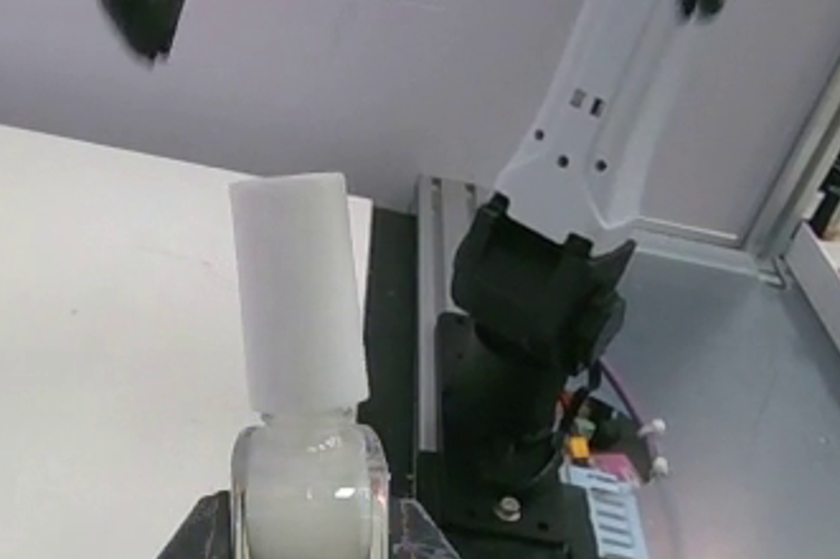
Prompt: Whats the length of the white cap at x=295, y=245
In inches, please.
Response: 1.2

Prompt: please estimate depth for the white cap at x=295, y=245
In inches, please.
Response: 5.0

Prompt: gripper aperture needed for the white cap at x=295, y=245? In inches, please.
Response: 0.6

